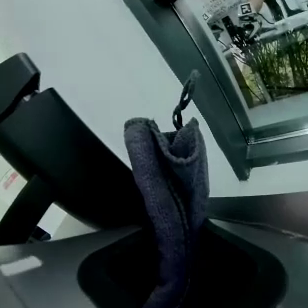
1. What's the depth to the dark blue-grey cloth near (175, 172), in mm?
Around 83 millimetres
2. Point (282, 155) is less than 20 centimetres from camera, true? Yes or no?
No
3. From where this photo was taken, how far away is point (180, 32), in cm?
Around 31.8 centimetres
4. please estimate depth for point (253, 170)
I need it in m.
Around 0.443 metres
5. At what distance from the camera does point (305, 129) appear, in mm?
Around 326 millimetres
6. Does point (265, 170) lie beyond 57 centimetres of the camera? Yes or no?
No
